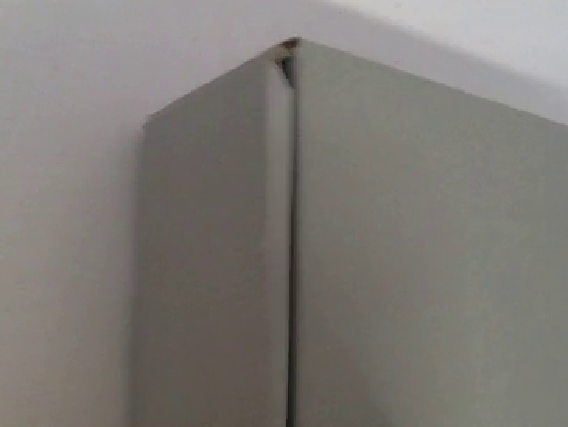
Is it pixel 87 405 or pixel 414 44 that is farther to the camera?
pixel 414 44

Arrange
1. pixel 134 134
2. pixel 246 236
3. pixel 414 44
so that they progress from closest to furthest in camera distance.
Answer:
pixel 246 236
pixel 134 134
pixel 414 44

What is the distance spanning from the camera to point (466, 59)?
0.179m

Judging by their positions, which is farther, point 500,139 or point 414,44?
point 414,44

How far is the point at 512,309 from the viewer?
124 mm

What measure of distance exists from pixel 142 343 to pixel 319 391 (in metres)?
0.035

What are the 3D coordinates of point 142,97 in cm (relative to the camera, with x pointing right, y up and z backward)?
(-2.7, 2.2, -11.6)

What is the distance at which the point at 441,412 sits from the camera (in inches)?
4.22

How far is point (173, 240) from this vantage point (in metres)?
0.106

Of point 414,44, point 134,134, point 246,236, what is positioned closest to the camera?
point 246,236

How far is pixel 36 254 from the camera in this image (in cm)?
10.1

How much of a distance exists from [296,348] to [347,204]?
1.00 inches

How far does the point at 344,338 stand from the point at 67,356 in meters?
0.048

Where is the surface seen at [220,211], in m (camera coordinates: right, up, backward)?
(-0.010, 0.000, -0.099)

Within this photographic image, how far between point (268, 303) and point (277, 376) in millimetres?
11

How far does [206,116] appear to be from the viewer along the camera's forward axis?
0.105m

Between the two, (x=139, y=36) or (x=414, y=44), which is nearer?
(x=139, y=36)

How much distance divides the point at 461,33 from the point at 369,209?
0.096 meters

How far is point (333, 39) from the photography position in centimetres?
14.8

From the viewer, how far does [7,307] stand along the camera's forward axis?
0.097 meters

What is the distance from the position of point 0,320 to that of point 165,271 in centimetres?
2.9

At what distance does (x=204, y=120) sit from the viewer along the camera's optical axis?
105 mm

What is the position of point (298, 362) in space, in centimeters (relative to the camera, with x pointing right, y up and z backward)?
(0.2, -2.2, -9.0)
